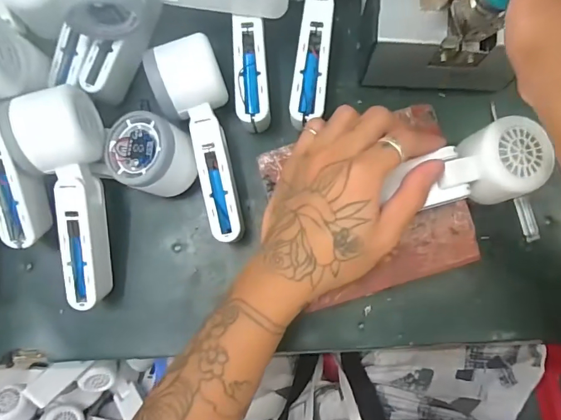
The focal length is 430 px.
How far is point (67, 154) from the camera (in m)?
0.32
